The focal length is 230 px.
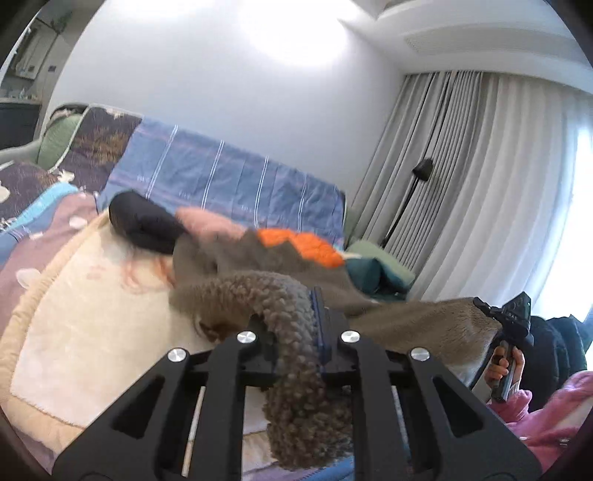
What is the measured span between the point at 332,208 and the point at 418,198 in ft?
2.14

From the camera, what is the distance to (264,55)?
1221 millimetres

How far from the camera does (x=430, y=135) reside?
1.44 metres

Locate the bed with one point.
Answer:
[93,315]

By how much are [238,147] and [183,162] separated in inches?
14.50

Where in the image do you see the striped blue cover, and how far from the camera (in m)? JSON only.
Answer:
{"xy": [222, 178], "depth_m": 1.248}

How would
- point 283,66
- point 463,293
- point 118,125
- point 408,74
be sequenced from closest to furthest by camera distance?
point 118,125 → point 463,293 → point 283,66 → point 408,74

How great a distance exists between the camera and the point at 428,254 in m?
1.35

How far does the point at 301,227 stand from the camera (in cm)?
149.3

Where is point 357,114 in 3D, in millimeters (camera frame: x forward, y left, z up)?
(1702, -527, 1032)

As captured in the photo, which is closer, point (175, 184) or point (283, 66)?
point (175, 184)

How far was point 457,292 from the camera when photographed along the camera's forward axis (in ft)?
3.61

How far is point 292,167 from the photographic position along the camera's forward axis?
1.53 m

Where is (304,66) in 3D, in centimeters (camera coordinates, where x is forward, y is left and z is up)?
(136.7, -6.5, 127.9)

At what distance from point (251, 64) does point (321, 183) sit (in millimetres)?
1028

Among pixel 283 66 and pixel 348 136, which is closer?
pixel 283 66

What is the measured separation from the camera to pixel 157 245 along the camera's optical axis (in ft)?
1.55

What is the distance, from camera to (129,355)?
0.22 metres

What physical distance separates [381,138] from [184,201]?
5.738 feet
